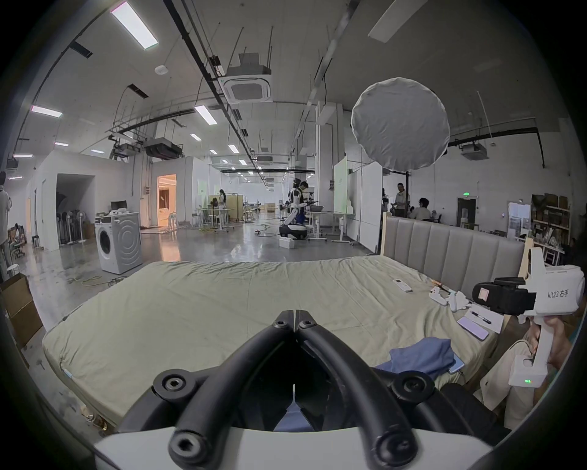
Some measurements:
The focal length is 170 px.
the surface at [347, 193] distance from viewpoint (m)	4.43
the surface at [249, 206] depth estimate (m)	7.12
larger camera distance the surface at [405, 167] or the surface at [309, 98]	surface at [309, 98]
Distance (the surface at [203, 95], the surface at [309, 98]) (m)	3.28
the surface at [372, 175] range from camera (m)	3.07
line length the surface at [347, 193] to the surface at [249, 206] (m)	4.25
